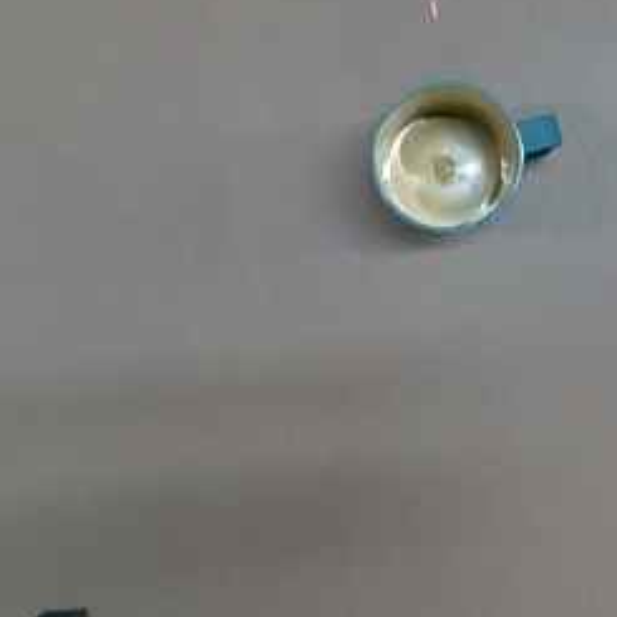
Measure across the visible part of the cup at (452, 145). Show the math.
Real size ~ 9.1 cm
Opposite edges: (396, 96), (510, 196)
Size in the image = sqrt((510 - 396)**2 + (196 - 96)**2) = 152 px
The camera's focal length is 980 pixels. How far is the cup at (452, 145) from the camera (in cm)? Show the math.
Depth = focal length * real size / size in the image = 980 * 9.1 / 152 = 58.7 cm
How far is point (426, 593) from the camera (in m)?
0.623
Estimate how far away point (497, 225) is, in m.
0.622
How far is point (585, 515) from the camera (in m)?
0.622
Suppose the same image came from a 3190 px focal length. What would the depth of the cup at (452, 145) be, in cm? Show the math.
Depth = focal length * real size / size in the image = 3190 * 9.1 / 152 = 191.0 cm
